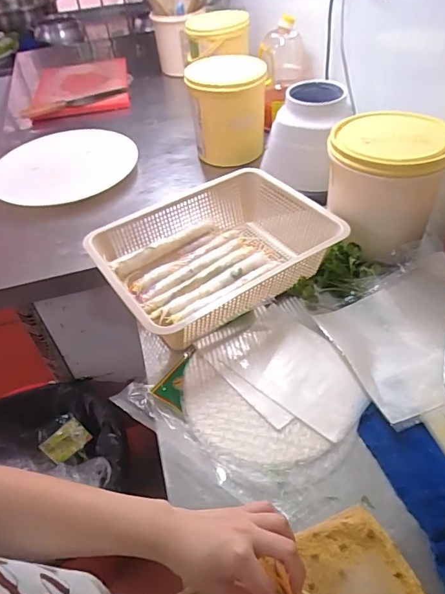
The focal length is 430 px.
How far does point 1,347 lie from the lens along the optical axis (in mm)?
1782

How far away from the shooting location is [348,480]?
48.3cm

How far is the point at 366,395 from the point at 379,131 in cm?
38.9

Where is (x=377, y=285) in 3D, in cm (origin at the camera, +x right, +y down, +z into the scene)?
(23.1, -1.7, 64.9)

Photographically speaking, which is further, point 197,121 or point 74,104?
point 74,104

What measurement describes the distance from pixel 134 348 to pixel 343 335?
568 millimetres

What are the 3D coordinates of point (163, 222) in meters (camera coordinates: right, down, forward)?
(-0.099, -0.125, 0.732)

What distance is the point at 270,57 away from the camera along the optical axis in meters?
1.03

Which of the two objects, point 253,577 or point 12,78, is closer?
point 253,577

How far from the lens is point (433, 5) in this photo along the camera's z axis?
0.76m

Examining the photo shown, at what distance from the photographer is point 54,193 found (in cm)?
103.2

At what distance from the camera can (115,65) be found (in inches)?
52.25

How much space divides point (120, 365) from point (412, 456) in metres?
0.74

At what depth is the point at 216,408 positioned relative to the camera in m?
0.54

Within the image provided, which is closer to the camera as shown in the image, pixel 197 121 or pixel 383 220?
pixel 383 220

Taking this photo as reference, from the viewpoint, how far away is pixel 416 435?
0.50 meters

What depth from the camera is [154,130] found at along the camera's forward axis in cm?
116.0

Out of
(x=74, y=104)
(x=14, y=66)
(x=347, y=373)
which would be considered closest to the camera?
(x=347, y=373)

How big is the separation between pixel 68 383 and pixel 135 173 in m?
0.53

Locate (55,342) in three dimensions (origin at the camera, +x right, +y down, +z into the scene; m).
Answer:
(-0.363, 0.099, 0.934)

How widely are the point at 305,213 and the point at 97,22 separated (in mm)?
1679

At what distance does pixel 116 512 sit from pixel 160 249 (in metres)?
0.41

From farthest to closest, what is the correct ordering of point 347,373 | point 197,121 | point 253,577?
point 197,121
point 347,373
point 253,577
